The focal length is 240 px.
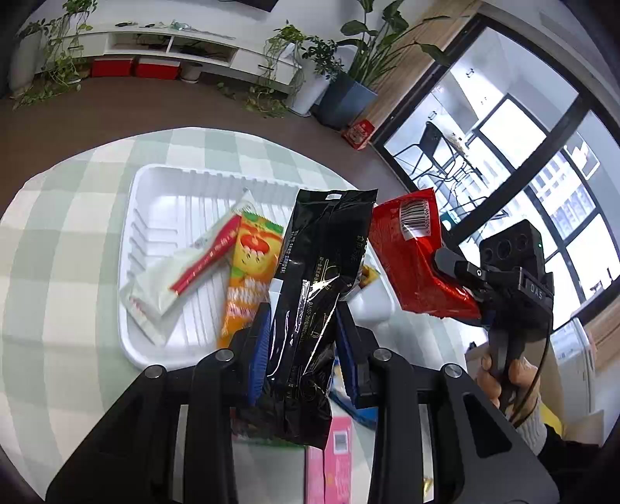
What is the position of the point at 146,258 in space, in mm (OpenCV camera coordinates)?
(-154, 11, 200)

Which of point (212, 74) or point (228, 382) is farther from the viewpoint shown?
point (212, 74)

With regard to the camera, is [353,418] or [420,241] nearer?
[420,241]

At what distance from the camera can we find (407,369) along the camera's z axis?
67 millimetres

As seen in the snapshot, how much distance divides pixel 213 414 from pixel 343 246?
0.092 meters

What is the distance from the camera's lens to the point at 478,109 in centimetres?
225.9

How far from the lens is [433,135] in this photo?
2311mm

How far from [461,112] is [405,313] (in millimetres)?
3400

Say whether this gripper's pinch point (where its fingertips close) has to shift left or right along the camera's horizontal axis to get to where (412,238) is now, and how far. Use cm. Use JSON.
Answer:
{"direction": "right", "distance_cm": 7.4}

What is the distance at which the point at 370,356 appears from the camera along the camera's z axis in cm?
7.7

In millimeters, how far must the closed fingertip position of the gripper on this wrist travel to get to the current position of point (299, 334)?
27

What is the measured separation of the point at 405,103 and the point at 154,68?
2663 millimetres

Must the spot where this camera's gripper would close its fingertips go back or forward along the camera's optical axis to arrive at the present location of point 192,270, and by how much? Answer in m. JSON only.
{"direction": "forward", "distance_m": 0.057}

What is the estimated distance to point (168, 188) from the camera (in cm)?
25.2

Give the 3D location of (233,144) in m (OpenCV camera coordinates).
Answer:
(-0.124, -0.184, 0.390)

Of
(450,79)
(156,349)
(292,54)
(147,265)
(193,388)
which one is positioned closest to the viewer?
(193,388)

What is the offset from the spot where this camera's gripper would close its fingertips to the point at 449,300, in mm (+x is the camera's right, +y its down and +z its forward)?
(110, 5, 19)

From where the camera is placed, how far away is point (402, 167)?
2.698m

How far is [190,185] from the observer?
26.5 cm

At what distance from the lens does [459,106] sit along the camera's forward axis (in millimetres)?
2272

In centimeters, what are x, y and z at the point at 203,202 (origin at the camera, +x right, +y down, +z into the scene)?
(-12.4, -5.5, 27.9)

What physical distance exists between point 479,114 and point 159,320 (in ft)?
12.800

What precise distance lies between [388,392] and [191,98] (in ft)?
6.196

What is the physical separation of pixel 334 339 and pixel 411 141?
316.3 cm

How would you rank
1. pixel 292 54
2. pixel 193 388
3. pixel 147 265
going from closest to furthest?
pixel 193 388 < pixel 147 265 < pixel 292 54

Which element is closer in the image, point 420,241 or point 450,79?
point 420,241

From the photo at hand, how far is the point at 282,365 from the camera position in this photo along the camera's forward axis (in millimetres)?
100
